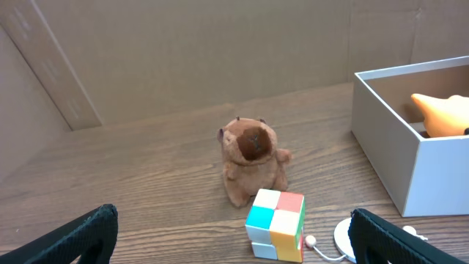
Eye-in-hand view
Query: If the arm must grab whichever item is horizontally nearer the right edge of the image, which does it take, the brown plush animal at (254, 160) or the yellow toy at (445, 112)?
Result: the yellow toy
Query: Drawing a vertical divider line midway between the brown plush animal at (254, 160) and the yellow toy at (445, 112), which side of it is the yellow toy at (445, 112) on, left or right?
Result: right
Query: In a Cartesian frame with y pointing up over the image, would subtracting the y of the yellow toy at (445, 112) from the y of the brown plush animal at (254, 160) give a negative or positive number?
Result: negative
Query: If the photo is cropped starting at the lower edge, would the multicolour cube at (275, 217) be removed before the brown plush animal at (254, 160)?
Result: yes
